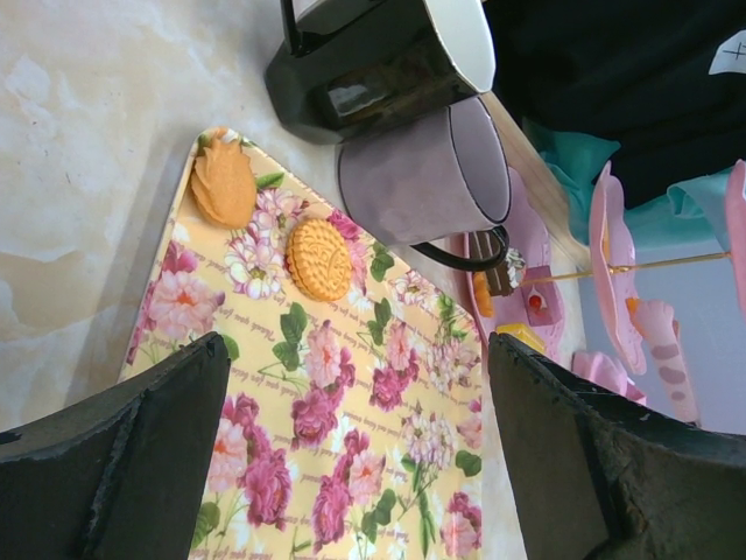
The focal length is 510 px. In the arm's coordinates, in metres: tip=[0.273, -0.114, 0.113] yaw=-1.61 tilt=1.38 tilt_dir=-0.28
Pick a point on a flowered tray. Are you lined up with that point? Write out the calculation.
Flowered tray: at (346, 478)
Where the gripper would land if lowered vertically: (168, 386)
Offset right in the image ~ 0.118 m
Offset up in the image ~ -0.032 m
Image right, in the arm's axes = (cos(yaw), sin(yaw)) = (cos(-1.61), sin(-1.61)) = (-0.039, -0.999)
Image up, in the arm's axes = (-sin(yaw), cos(yaw)) = (0.999, -0.039)
Move = offset right * image right + offset up * image up = 0.118 * (-0.039, -0.999) + (-0.032) * (0.999, -0.039) = (-0.037, -0.117) m
Target = tip + move = (0.273, -0.114) + (-0.037, -0.117) = (0.236, -0.231) m
Length of the move = sqrt((-0.037)**2 + (-0.117)**2) = 0.123 m
Lined up (within 0.02 m)? 0.123 >= 0.02, so no
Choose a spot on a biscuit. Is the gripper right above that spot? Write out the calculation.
Biscuit: at (318, 261)
Where the gripper would land if lowered vertically: (168, 386)
Offset right in the image ~ 0.072 m
Offset up in the image ~ 0.079 m
Image right, in the arm's axes = (cos(yaw), sin(yaw)) = (cos(-1.61), sin(-1.61)) = (-0.039, -0.999)
Image up, in the arm's axes = (-sin(yaw), cos(yaw)) = (0.999, -0.039)
Move = offset right * image right + offset up * image up = 0.072 * (-0.039, -0.999) + 0.079 * (0.999, -0.039) = (0.076, -0.075) m
Target = tip + move = (0.273, -0.114) + (0.076, -0.075) = (0.349, -0.189) m
Length of the move = sqrt(0.076**2 + (-0.075)**2) = 0.107 m
Lined up (within 0.02 m)? 0.107 >= 0.02, so no
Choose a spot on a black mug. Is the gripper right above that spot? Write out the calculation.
Black mug: at (380, 61)
Where the gripper would land if lowered vertically: (168, 386)
Offset right in the image ~ 0.036 m
Offset up in the image ~ 0.152 m
Image right, in the arm's axes = (cos(yaw), sin(yaw)) = (cos(-1.61), sin(-1.61)) = (-0.039, -0.999)
Image up, in the arm's axes = (-sin(yaw), cos(yaw)) = (0.999, -0.039)
Move = offset right * image right + offset up * image up = 0.036 * (-0.039, -0.999) + 0.152 * (0.999, -0.039) = (0.150, -0.042) m
Target = tip + move = (0.273, -0.114) + (0.150, -0.042) = (0.423, -0.156) m
Length of the move = sqrt(0.150**2 + (-0.042)**2) = 0.156 m
Lined up (within 0.02 m)? 0.156 >= 0.02, so no
